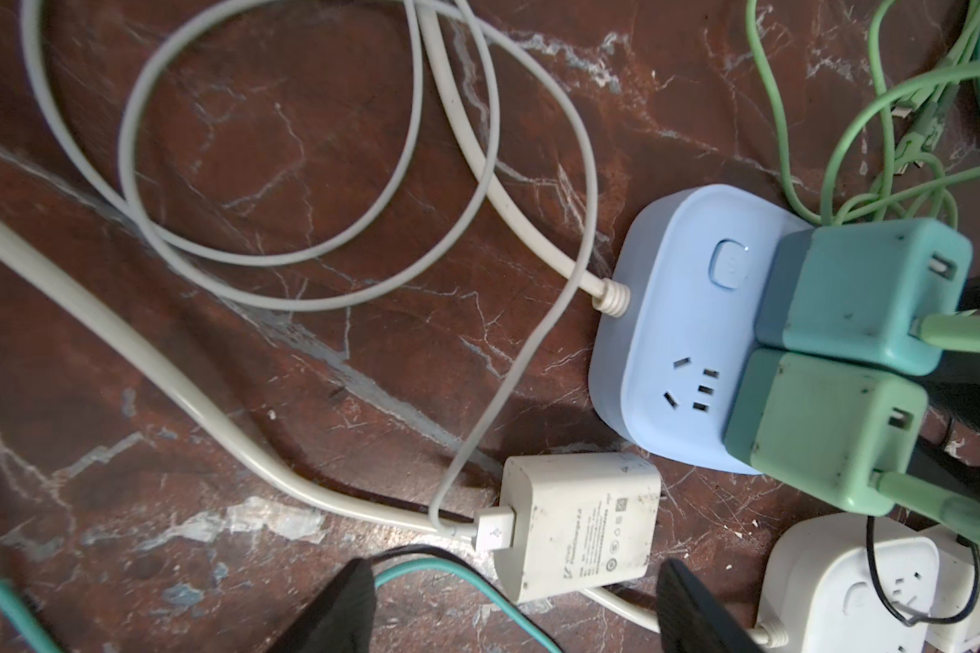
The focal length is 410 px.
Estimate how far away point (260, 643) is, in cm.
15.1
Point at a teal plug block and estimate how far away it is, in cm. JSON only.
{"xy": [861, 279], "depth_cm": 12.6}
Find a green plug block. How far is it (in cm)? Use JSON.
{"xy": [825, 421], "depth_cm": 13.0}
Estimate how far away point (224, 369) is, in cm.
13.5
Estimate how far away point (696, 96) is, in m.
0.171
